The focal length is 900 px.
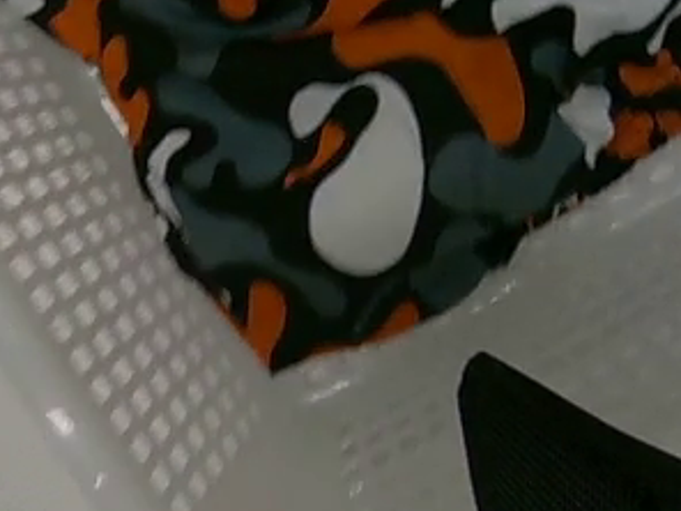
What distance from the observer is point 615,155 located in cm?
27.6

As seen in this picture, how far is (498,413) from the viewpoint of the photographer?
0.430 ft

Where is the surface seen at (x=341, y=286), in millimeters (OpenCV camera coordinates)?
(0, 9, 265)

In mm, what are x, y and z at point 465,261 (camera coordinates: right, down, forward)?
(36, 2, 271)

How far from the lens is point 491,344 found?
0.966 feet

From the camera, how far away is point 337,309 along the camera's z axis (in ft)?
0.875

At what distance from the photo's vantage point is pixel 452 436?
0.888ft

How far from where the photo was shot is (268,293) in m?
0.267

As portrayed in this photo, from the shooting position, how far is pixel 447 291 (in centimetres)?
26.0

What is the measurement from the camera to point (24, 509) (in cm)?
34.5

